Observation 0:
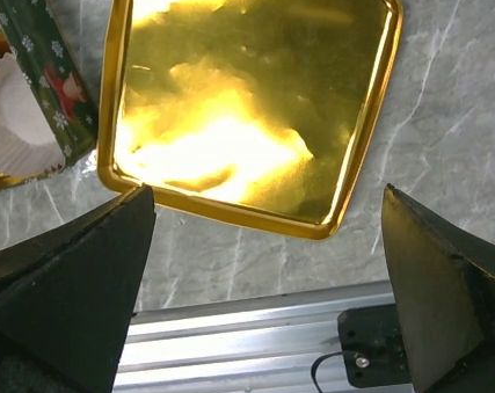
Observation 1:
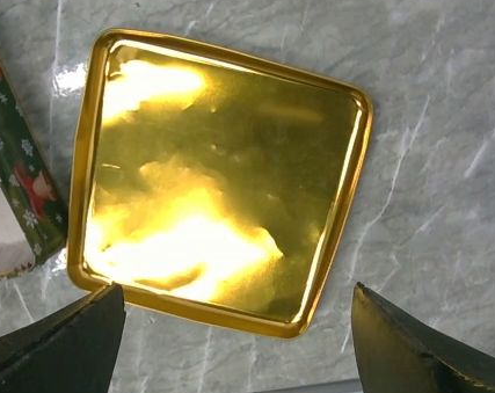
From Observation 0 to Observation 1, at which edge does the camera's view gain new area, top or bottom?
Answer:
top
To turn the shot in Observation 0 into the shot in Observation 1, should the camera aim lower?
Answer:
no
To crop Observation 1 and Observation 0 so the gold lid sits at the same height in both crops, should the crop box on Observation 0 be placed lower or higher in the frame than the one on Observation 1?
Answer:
higher
